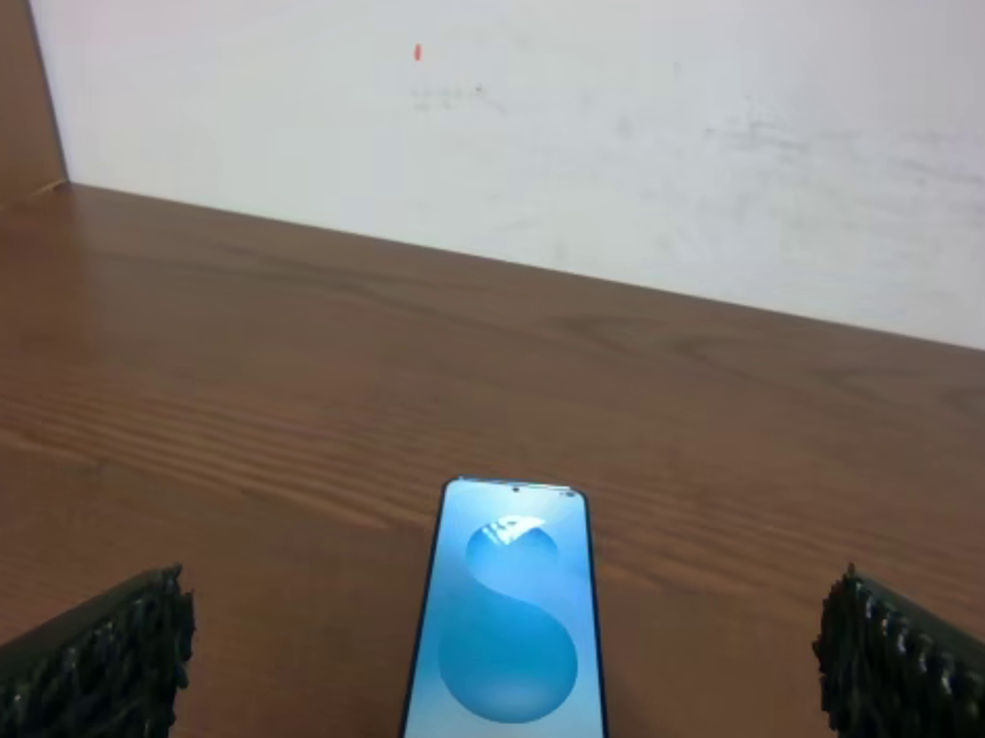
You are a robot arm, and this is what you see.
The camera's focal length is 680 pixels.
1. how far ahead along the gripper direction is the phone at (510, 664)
0.116 m or so.
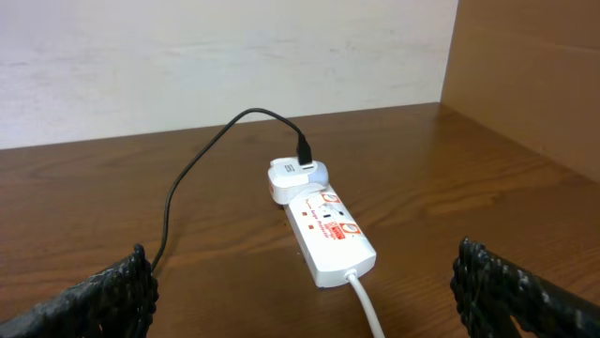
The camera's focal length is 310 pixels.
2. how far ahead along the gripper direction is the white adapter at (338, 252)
0.159 m or so.
